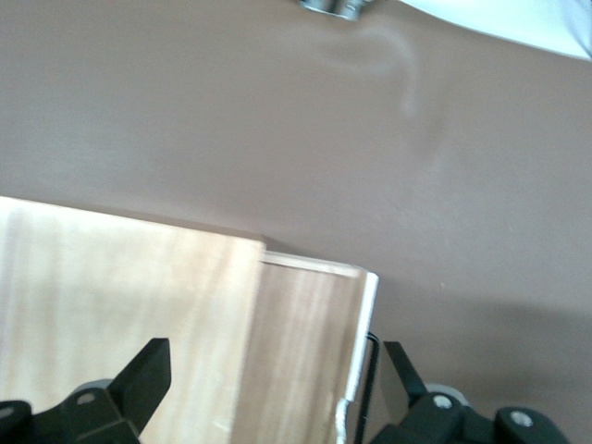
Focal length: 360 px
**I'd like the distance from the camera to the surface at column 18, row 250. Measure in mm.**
328 mm

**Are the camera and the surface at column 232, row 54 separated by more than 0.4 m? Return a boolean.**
true

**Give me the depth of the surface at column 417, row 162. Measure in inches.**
23.2 in

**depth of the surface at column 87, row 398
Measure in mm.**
110 mm

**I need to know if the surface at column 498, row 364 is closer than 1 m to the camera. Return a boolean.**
true

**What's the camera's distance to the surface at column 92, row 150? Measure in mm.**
534 mm

